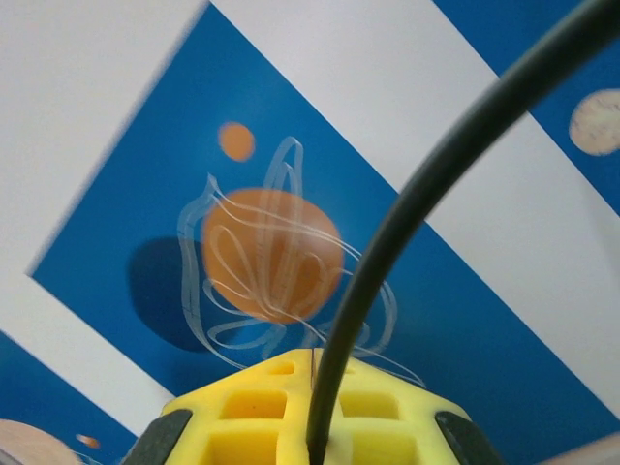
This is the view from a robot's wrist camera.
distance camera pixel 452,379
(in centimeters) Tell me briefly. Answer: In camera coordinates, pixel 452,379 has a depth of 43.2 cm.
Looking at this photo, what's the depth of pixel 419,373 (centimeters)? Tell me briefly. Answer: The camera is separated from pixel 419,373 by 43.7 cm.
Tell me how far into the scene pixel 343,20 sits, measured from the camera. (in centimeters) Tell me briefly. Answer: From the lens, pixel 343,20 is about 31.3 cm away.
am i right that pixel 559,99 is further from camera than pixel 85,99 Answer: No
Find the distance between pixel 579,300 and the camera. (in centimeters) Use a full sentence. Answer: From the look of it, pixel 579,300 is 36.8 cm from the camera.
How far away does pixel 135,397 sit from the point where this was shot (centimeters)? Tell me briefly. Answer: The camera sees pixel 135,397 at a depth of 54.6 cm.
